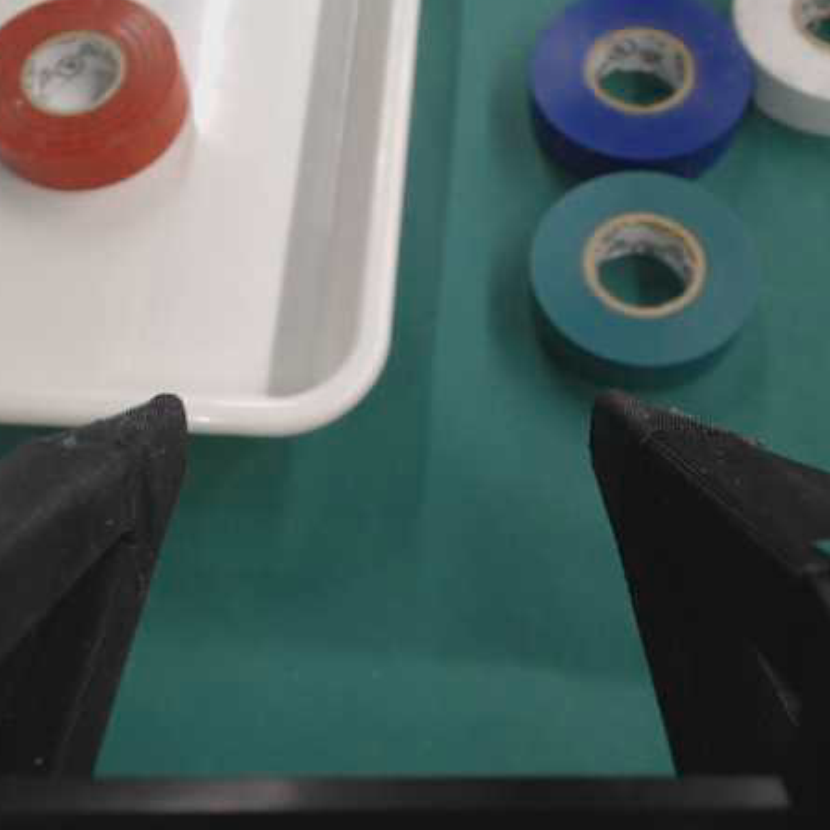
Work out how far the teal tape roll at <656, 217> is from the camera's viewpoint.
Looking through the camera, the teal tape roll at <656, 217> is about 0.380 meters away.

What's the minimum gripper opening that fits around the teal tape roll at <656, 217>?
Side to side, the width of the teal tape roll at <656, 217> is about 0.070 meters.

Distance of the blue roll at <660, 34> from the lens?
Measured from the camera, the blue roll at <660, 34> is 0.412 meters away.

